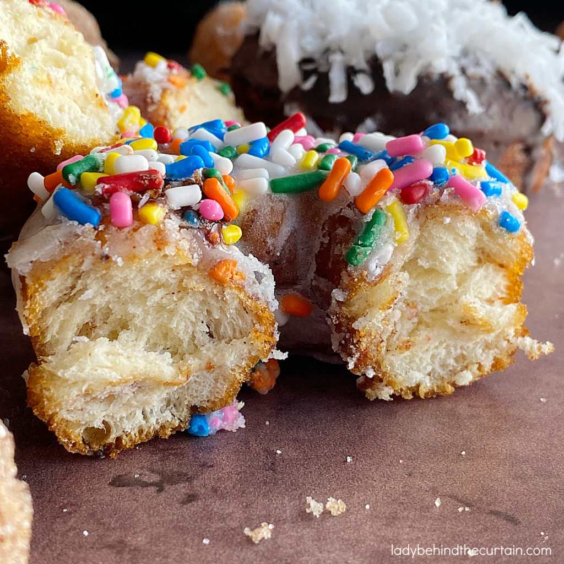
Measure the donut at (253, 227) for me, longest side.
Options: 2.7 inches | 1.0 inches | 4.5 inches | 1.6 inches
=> 2.7 inches
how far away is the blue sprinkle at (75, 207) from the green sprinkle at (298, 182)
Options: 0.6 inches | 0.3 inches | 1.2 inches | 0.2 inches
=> 1.2 inches
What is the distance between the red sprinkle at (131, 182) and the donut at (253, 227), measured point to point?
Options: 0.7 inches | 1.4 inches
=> 0.7 inches
